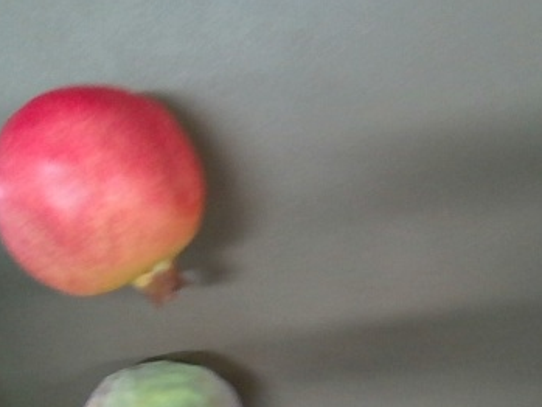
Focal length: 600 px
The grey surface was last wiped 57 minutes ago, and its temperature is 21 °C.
State how much farther from the camera pixel (187, 358) is than pixel (527, 264). [centimeters]
Answer: 3.9cm.
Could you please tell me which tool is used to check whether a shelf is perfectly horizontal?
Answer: A spirit level
What's the range from the camera to the red fruit at (95, 190), in centimeters?
Answer: 20.5cm.
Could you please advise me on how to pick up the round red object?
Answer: Please grip it gently but firmly around its widest part, as it could roll away or bruise.
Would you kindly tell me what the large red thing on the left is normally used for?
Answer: It is normally opened so that its juicy seeds can be eaten or pressed for juice.
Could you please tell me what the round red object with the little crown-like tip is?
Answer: It is a pomegranate.
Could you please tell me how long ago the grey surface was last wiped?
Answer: 57 minutes ago
